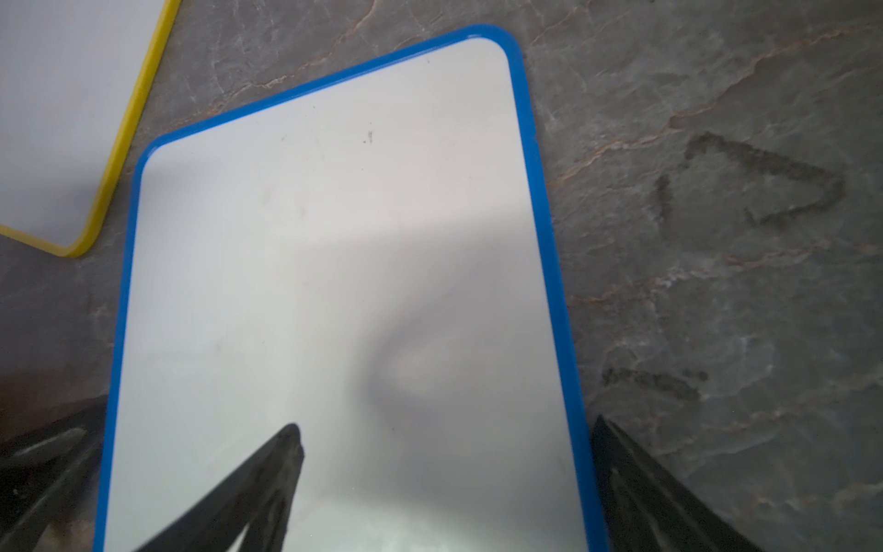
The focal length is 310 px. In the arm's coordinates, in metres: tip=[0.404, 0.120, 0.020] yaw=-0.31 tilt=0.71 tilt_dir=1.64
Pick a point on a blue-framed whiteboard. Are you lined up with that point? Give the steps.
Blue-framed whiteboard: pixel (341, 296)
Going straight down, the gripper lands at: (455, 434)
Error right in the image ≈ -0.048 m
Error up in the image ≈ 0.047 m
Image right, in the arm's axes = (cos(yaw), sin(yaw)) = (cos(-0.31), sin(-0.31)) = (0.952, -0.305)
Image up, in the arm's axes = (-sin(yaw), cos(yaw)) = (0.305, 0.952)
Move = error right * image right + error up * image up = -0.048 * (0.952, -0.305) + 0.047 * (0.305, 0.952) = (-0.031, 0.059) m
Target = tip + move = (0.404, 0.120) + (-0.031, 0.059) = (0.373, 0.179) m
Length of the move = sqrt((-0.031)^2 + 0.059^2) = 0.067 m
Lined up (within 0.02 m)? 0.067 >= 0.02, so no
